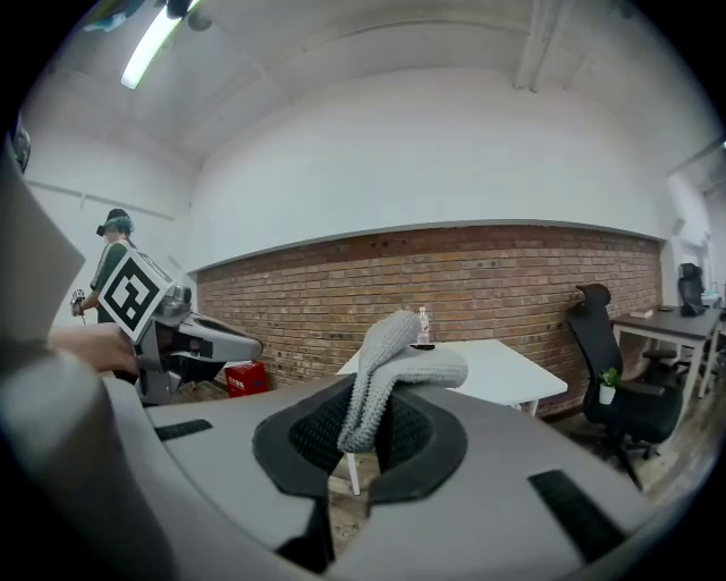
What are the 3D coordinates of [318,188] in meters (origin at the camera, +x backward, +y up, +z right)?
(-1.020, 0.673, -0.312)

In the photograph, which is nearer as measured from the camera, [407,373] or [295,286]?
[407,373]

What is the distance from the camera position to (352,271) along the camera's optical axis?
1.114m

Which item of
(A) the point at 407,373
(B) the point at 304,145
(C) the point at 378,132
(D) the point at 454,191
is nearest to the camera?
(A) the point at 407,373

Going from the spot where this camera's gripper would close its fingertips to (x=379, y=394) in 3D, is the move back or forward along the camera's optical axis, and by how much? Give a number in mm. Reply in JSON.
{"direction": "back", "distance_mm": 30}

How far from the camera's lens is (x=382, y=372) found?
0.281ft

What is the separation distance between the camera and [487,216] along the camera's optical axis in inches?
30.11

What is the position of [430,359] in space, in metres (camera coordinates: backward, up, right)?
(-0.095, -0.042, 0.039)

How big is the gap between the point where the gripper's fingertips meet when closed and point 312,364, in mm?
1254

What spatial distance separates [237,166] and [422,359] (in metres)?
2.198

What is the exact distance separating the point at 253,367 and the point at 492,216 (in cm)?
191.5

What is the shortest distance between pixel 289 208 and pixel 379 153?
27.71 inches

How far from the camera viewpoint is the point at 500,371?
0.500 metres

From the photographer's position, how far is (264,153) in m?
1.158

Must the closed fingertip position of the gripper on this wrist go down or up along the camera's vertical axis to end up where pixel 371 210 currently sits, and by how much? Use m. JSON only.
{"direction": "up", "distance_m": 0.512}

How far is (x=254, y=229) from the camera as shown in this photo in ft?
3.866

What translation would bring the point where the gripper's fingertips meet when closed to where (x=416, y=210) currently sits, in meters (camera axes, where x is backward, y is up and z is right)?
(-0.761, 0.490, 0.291)

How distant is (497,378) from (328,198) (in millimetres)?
1250

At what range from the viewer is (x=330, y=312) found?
1.152 metres

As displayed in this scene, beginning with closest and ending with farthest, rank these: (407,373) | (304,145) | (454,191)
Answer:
(407,373) < (454,191) < (304,145)

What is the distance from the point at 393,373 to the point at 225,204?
2058 millimetres

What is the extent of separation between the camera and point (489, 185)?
75.3cm

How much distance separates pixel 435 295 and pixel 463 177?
0.713 metres

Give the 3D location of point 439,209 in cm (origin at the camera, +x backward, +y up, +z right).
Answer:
(-83.5, 43.8, 40.4)

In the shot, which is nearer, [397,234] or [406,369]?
[406,369]

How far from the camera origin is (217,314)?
154.9 cm
